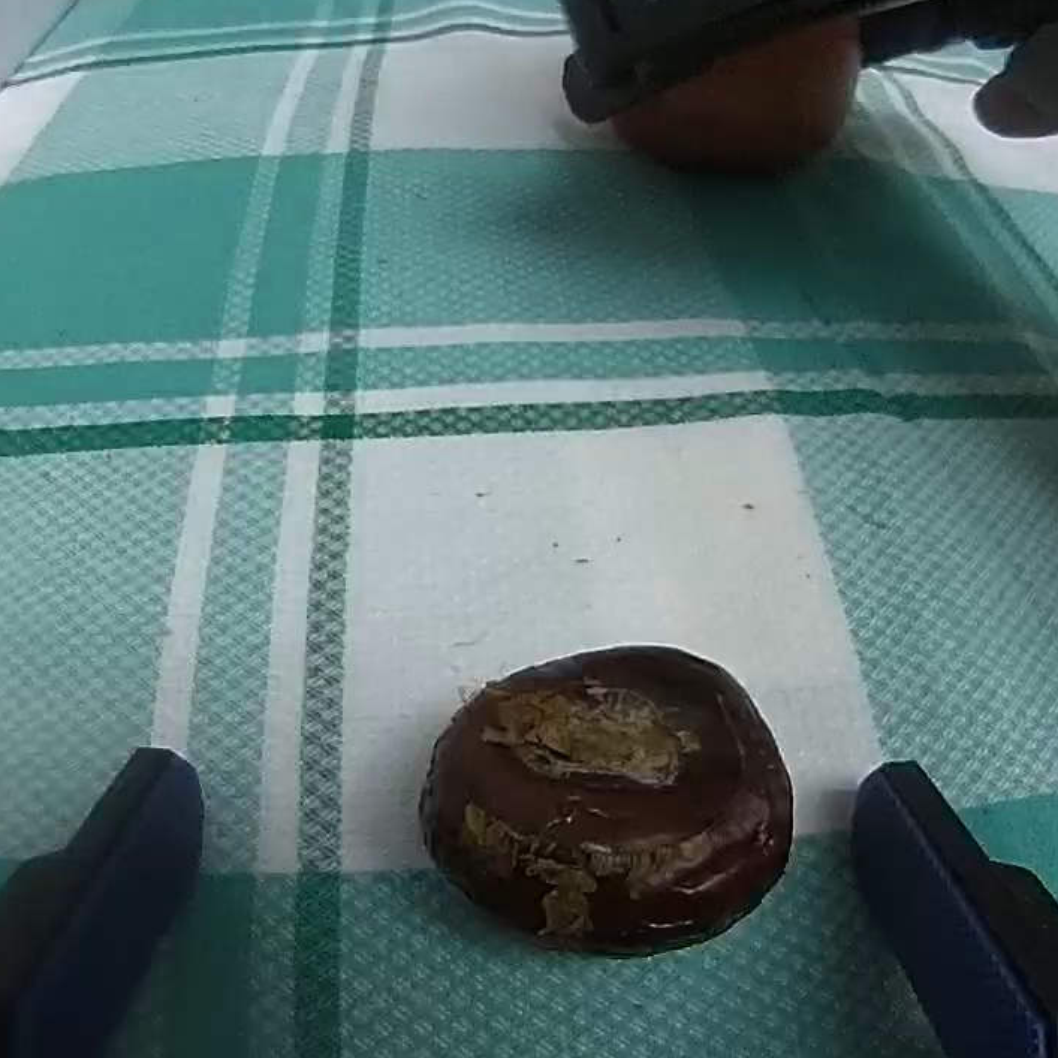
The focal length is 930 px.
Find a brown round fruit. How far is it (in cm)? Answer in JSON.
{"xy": [605, 799], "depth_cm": 9.6}
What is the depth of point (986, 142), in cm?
25.2
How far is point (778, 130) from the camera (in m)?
0.201
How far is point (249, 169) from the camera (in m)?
0.215
